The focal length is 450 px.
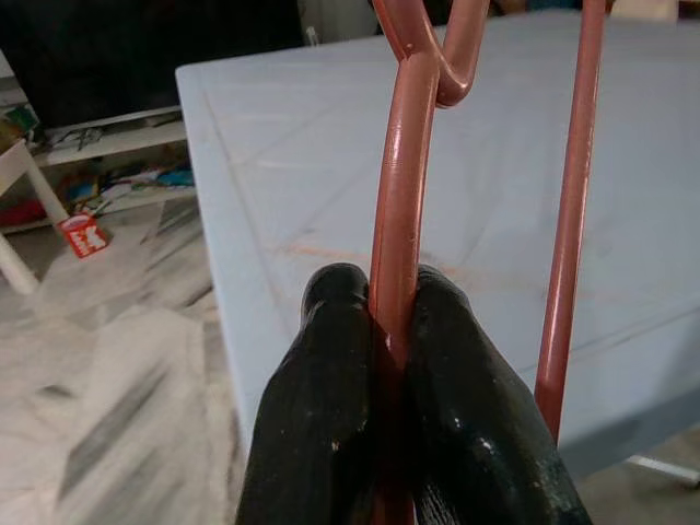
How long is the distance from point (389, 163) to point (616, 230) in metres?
0.23

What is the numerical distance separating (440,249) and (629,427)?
0.13 metres

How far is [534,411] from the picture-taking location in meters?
0.06

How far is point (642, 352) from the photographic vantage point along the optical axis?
0.19 m

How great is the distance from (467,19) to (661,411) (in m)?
0.17

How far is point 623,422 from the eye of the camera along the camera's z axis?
0.17 m

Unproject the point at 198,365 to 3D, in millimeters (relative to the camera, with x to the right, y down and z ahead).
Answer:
(-397, 267, 1149)

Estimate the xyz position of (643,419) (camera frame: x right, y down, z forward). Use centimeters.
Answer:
(11.4, 6.2, 17.5)

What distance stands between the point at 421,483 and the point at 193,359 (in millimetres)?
1208

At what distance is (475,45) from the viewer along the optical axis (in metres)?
0.10

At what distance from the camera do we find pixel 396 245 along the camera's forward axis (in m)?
0.08

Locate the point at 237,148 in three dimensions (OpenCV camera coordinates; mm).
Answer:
(-109, -108, 424)

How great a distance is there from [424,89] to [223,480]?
0.98 metres

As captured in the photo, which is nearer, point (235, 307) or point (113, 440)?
point (235, 307)

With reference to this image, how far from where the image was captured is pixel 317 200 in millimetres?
320

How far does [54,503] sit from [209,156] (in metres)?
0.93

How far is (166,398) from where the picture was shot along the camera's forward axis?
1082mm

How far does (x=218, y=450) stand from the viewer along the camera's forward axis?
95.3 centimetres

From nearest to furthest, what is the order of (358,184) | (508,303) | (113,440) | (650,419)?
(650,419), (508,303), (358,184), (113,440)

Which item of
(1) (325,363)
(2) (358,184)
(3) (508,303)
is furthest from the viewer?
(2) (358,184)

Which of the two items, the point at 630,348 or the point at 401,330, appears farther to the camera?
the point at 630,348

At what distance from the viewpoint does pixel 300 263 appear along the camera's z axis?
261mm

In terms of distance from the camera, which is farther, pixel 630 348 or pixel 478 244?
pixel 478 244
